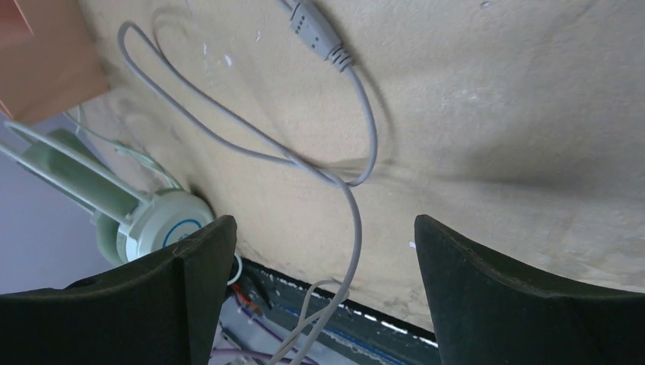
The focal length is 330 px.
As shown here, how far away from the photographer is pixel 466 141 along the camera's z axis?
5.70 inches

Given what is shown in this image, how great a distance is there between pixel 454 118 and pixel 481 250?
0.06 metres

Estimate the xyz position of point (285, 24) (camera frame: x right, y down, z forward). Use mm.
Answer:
(-22, -82, 166)

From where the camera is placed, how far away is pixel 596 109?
0.358 ft

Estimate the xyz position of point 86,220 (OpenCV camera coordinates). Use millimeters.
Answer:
(-457, 62, 616)

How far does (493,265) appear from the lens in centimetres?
8.8

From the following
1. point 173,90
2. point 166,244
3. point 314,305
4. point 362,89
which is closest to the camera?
point 362,89

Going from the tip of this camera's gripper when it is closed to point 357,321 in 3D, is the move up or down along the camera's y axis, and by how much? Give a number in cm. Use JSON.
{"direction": "down", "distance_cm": 11.6}

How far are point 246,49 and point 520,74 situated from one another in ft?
0.48

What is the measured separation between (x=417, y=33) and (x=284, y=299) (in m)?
0.37

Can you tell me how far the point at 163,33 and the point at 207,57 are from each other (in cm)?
4.6

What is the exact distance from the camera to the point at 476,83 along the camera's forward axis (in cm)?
12.8

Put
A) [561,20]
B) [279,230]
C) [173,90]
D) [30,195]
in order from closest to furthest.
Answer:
[561,20] < [173,90] < [279,230] < [30,195]

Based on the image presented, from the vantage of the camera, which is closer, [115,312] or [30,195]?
[115,312]

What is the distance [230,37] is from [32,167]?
0.696 ft

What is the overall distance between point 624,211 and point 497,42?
80 mm

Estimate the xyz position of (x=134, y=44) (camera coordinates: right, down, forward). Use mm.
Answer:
(-160, -118, 269)

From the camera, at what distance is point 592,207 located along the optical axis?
0.13 meters

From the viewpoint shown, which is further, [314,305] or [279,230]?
[314,305]

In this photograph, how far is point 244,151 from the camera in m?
0.26

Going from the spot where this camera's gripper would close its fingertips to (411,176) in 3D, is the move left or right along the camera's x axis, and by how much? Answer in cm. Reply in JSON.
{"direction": "right", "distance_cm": 4.6}

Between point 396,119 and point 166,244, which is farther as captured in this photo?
point 166,244

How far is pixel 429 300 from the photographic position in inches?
5.10

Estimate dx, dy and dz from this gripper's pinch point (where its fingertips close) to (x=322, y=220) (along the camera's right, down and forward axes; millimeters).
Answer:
(-3, 10, 107)

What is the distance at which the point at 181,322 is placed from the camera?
0.09 m

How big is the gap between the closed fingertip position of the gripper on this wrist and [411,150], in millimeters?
57

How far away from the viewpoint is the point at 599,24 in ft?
0.32
